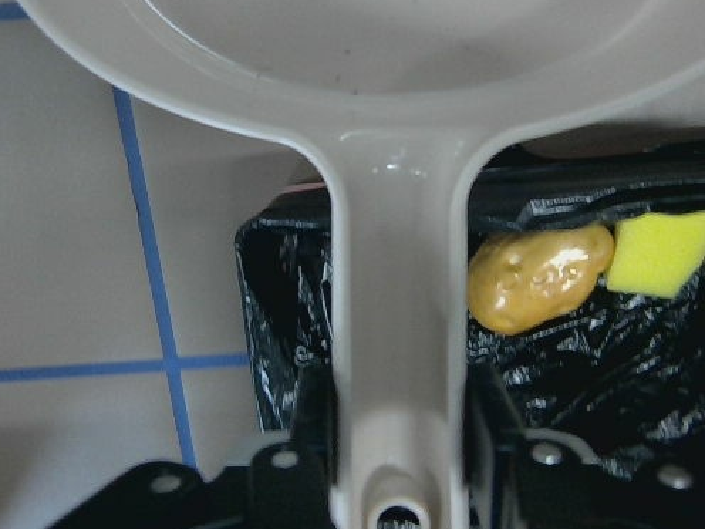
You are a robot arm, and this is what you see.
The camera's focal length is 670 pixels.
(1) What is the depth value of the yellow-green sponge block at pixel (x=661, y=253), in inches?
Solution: Around 14.3 inches.
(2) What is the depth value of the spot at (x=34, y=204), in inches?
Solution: Around 17.6 inches.
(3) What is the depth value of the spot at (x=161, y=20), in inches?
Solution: Around 7.7 inches.
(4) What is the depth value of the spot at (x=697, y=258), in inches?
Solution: Around 14.5 inches.
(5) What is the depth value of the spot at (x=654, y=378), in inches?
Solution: Around 16.3 inches.
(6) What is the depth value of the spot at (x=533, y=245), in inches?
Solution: Around 14.6 inches.
